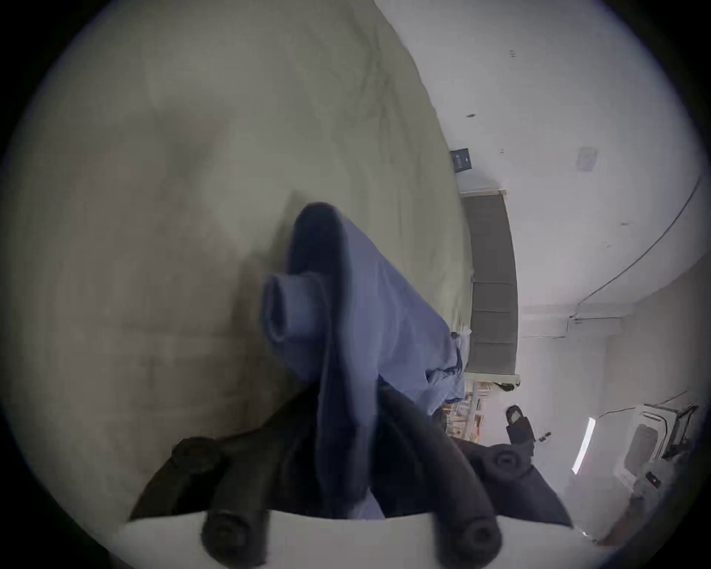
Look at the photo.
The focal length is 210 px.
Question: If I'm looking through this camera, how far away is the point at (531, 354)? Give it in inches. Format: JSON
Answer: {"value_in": 128.1}

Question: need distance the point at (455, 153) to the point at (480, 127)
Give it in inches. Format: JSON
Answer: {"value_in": 9.1}

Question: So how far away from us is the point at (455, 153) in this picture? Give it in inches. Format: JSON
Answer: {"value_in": 38.8}

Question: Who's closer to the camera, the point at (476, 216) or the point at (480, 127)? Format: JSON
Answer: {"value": "point at (480, 127)"}

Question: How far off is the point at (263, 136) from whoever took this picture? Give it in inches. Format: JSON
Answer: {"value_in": 2.9}

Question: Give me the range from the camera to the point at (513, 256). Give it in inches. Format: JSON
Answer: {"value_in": 38.0}

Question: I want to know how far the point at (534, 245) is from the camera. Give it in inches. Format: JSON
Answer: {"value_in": 63.8}

